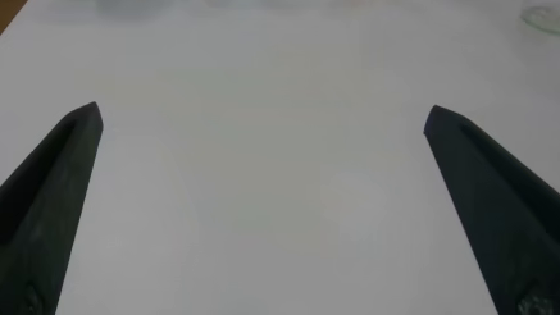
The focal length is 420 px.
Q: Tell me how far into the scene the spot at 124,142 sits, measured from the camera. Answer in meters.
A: Approx. 0.306m.
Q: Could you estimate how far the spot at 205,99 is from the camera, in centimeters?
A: Approx. 34.9cm.
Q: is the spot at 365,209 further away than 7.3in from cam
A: Yes.
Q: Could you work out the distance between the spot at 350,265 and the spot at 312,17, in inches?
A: Approx. 11.8in.
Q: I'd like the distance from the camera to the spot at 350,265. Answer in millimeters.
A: Approx. 254mm.
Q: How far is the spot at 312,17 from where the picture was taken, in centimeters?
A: Approx. 45.9cm.
